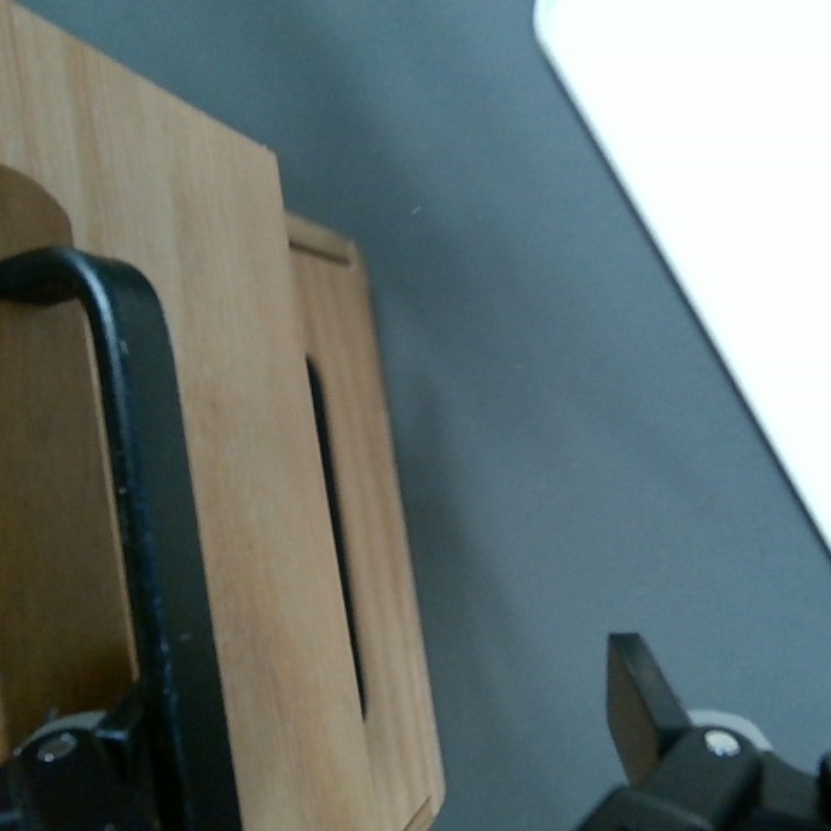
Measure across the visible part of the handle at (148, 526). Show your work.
True size ≈ 11.0 cm
Edge pixels: (58, 247), (236, 795)
Size in the image = √((236 - 58)² + (795 - 247)²) = 576 px
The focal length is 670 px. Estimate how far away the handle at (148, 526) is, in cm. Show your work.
Depth = focal length × true size / size in the image = 670 × 11.0 / 576 = 12.8 cm
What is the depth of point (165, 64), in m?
0.463
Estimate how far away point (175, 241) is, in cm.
18.5
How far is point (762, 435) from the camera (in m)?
0.333
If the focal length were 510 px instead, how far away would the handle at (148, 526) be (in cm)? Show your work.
Depth = focal length × true size / size in the image = 510 × 11.0 / 576 = 9.7 cm
